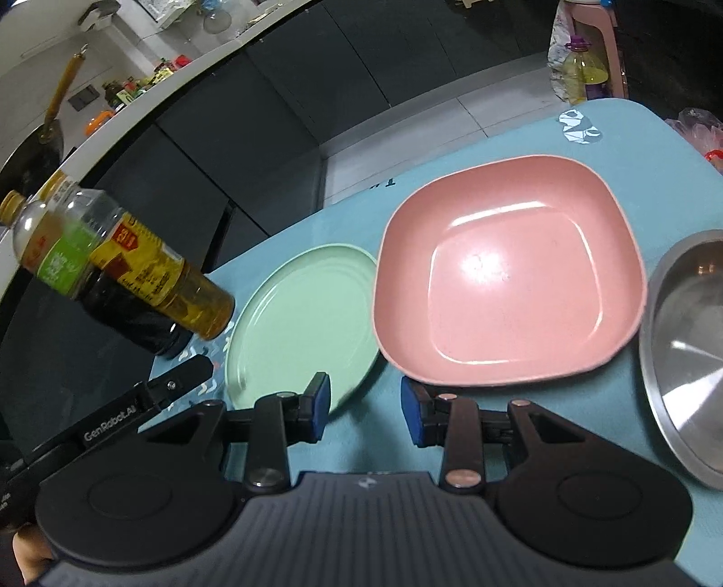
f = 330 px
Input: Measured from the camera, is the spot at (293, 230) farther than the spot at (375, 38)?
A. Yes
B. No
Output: B.
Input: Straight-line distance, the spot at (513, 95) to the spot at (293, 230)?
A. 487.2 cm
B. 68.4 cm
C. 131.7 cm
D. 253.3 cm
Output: C.
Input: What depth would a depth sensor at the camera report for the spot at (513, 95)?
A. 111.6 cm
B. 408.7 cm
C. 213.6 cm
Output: A.
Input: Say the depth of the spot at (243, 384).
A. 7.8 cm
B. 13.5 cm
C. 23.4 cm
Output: C.
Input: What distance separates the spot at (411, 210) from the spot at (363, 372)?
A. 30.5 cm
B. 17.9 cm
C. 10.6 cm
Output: C.
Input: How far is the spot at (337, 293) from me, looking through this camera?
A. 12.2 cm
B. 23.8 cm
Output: B.
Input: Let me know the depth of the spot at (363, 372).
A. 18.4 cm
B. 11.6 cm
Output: A.
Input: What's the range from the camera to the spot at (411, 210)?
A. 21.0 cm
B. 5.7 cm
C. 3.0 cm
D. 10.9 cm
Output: A.
